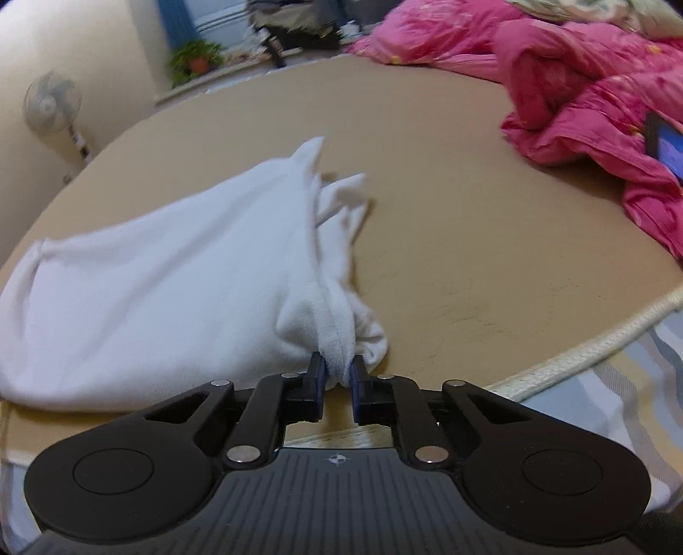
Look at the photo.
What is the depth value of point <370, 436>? Estimated at 152 millimeters.
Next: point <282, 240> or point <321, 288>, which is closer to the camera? Pretty sure it's point <321, 288>.
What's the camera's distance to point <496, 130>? Around 407 millimeters.
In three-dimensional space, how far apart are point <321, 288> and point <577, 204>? Approximately 287 millimeters.
